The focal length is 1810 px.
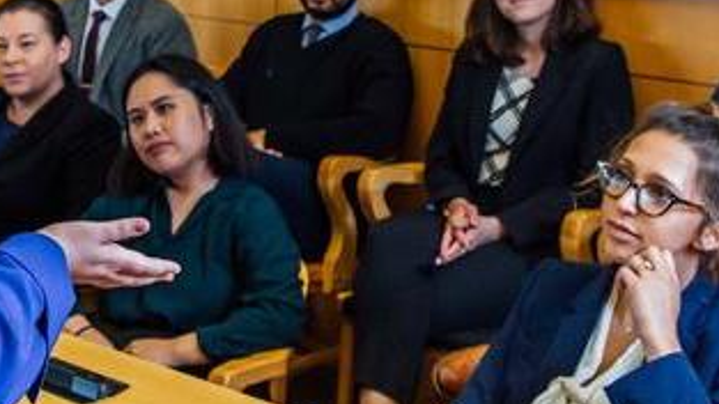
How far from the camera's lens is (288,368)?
424 cm

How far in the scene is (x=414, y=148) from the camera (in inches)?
219

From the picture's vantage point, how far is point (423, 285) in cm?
454

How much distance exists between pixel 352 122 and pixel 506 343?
91.8 inches

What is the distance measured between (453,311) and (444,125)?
0.69m

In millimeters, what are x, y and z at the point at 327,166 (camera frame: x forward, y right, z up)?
(5113, -91, 100)

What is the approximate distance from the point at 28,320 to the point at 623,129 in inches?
127

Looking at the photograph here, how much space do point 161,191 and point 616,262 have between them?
5.48 feet

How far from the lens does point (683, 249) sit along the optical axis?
2.97m

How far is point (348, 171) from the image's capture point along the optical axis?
5.15m

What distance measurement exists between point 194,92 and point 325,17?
1339 mm

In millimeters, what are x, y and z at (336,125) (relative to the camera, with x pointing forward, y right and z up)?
(5323, -68, 226)

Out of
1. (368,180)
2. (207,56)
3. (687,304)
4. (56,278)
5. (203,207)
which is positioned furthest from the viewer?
(207,56)

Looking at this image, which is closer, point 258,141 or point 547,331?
point 547,331

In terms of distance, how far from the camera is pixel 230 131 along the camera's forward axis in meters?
4.34

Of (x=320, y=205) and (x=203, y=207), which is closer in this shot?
(x=203, y=207)

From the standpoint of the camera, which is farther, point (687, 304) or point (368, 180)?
point (368, 180)

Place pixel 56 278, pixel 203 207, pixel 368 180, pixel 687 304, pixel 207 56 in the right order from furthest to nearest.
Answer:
pixel 207 56, pixel 368 180, pixel 203 207, pixel 687 304, pixel 56 278

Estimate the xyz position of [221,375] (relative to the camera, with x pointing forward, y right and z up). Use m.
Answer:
(4.02, -0.31, -0.38)

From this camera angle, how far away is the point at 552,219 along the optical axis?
463 centimetres

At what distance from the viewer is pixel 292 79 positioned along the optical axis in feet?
18.5

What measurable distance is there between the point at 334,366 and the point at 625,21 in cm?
132

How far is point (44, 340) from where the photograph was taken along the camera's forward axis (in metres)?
1.64
